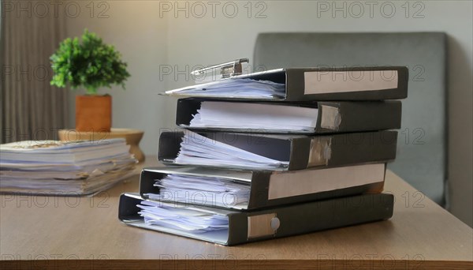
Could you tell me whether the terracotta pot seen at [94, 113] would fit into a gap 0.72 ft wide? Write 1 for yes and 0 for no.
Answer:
1
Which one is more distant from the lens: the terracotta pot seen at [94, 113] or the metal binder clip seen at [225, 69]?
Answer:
The terracotta pot.
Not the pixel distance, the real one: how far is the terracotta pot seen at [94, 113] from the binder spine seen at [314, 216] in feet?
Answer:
3.6 ft.
